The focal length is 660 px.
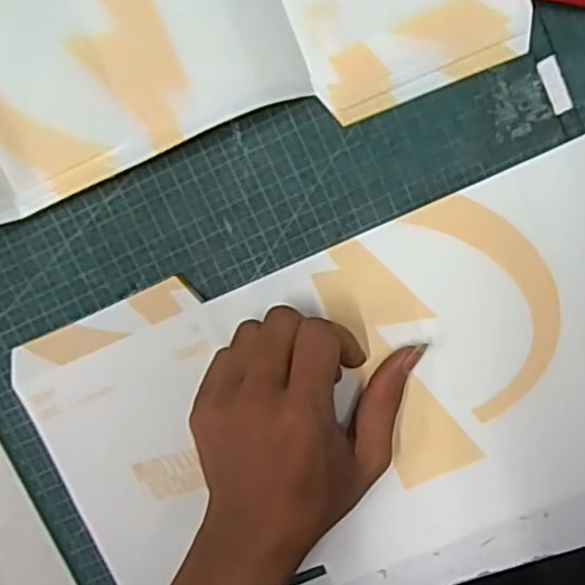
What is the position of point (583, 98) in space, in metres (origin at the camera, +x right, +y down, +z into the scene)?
(0.149, -0.098, 0.332)

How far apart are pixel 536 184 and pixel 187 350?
202 millimetres

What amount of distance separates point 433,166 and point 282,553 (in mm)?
213

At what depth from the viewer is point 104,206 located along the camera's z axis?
37.7 centimetres

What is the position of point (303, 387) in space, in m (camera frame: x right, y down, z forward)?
(0.006, 0.044, 0.300)

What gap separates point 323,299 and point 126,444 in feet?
0.452

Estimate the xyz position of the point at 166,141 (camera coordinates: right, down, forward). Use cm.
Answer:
(-6.0, -7.2, 34.8)

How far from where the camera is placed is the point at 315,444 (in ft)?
0.975

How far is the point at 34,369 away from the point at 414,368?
8.08 inches

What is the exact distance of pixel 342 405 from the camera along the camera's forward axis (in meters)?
0.346

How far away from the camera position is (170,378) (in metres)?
0.364

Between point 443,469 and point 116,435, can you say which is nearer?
point 443,469

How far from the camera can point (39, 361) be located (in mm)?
375

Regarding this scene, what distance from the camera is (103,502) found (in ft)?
1.244

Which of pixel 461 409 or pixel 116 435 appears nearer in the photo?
pixel 461 409

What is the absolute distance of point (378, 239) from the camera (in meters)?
0.343

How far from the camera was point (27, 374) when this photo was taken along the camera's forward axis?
0.377 meters

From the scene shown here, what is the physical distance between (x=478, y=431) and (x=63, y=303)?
0.778 ft

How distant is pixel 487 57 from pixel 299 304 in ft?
0.513

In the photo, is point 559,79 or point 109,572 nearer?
point 559,79

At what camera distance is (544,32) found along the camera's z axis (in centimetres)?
33.4
